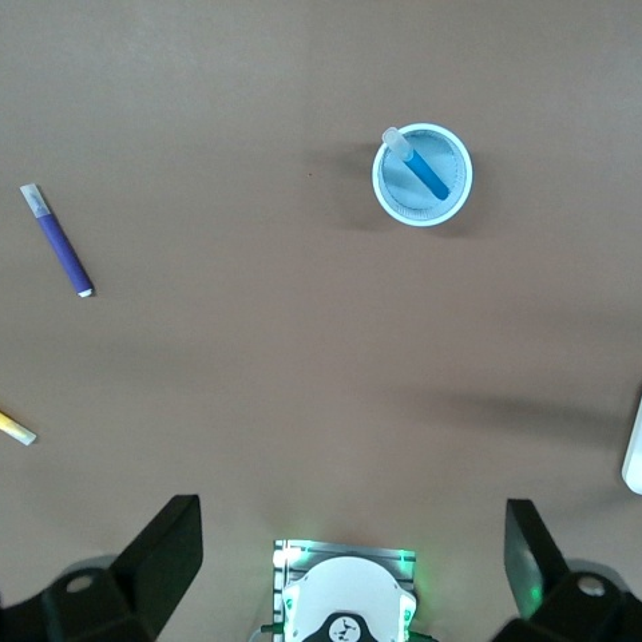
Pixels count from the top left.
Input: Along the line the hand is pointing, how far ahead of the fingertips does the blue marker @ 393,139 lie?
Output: Around 310 millimetres
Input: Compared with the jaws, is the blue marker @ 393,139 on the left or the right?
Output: Right
